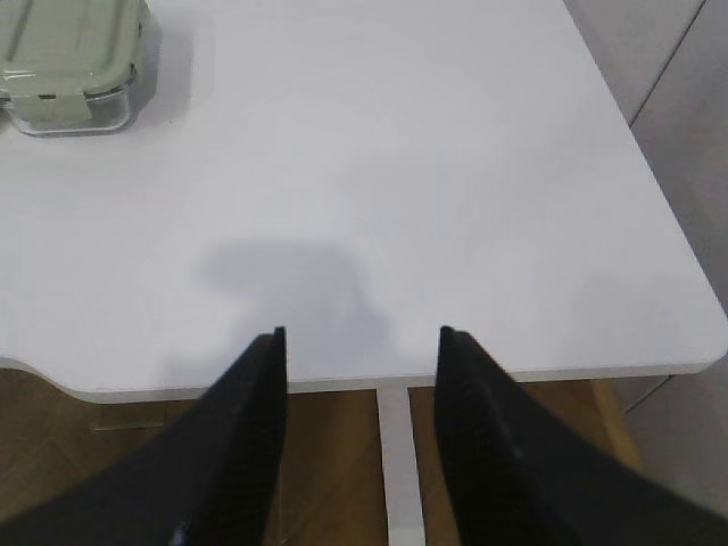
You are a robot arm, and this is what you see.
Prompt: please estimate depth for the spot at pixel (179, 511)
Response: 0.061m

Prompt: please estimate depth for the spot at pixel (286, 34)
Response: 0.517m

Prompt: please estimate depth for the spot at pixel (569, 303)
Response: 0.370m

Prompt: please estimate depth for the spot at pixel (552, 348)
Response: 0.350m

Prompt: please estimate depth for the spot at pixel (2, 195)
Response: 0.387m

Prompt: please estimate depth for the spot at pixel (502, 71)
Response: 0.508m

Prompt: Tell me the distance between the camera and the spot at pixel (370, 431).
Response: 1.144m

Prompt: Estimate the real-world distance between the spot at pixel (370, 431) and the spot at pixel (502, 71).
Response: 0.836m

